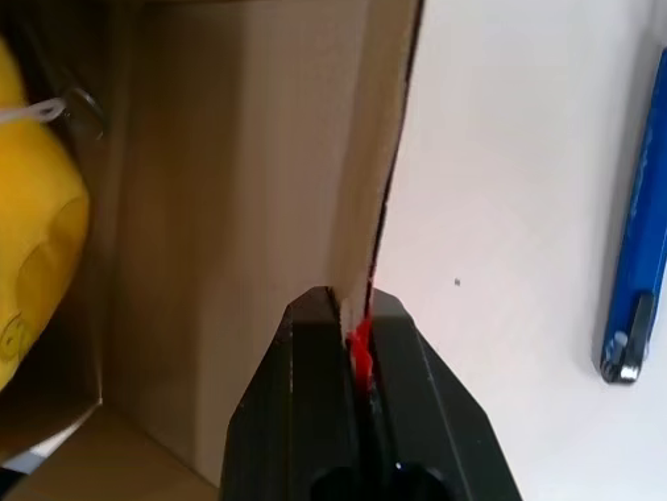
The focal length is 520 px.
Q: Which sits in front relative to the camera, the blue cutter at pixel x=653, y=218 or point x=42, y=53? Tell me briefly.
A: Point x=42, y=53 is nearer the lens.
Q: How far does the camera sit from point x=378, y=384? Give it in mm. Roughly is fine. Tell me briefly.
A: 66mm, roughly.
Q: How much extra distance from the camera does point x=8, y=328 have compared with point x=276, y=397? Give it in mm. Roughly is fine. Tell me briefly.
A: Point x=8, y=328 is farther by 65mm.
Q: point x=388, y=397 vs point x=659, y=193, which is further away
Tell me briefly.
A: I'd go with point x=659, y=193.
Q: I'd like the distance from the camera to point x=599, y=103. Give it in mm. Roughly is fine. Tell me briefly.
A: Point x=599, y=103 sits about 188mm away.
Q: Not the pixel distance, the real one: how far is the blue cutter at pixel x=653, y=218 from point x=388, y=397? Give it in mm. Roughly is fine. Tell me briefly.
A: ~160mm
